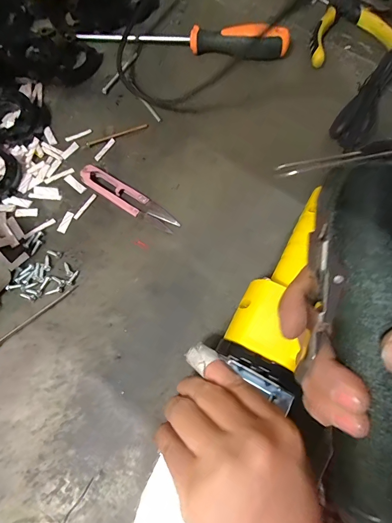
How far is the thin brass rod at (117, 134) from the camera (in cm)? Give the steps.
Edges: (86, 146), (148, 125)
Actual span ≈ 6.6 cm
Span in pixels = √((148 − 86)² + (146 − 125)²) = 65 px
Focal length ≈ 320 px
Distance from the camera = focal length × actual span ÷ span in pixels = 320 × 6.6 ÷ 65 = 32.5 cm
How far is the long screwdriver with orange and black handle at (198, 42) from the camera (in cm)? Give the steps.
Edges: (76, 38), (290, 38)
Actual span ≈ 22.9 cm
Span in pixels = 290 − 76 = 214 px
Distance from the camera = focal length × actual span ÷ span in pixels = 320 × 22.9 ÷ 214 = 34.2 cm
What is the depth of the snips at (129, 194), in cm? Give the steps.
Edges: (84, 167), (179, 227)
Actual span ≈ 10.3 cm
Span in pixels = √((179 − 84)² + (227 − 167)²) = 112 px
Distance from the camera = focal length × actual span ÷ span in pixels = 320 × 10.3 ÷ 112 = 29.4 cm
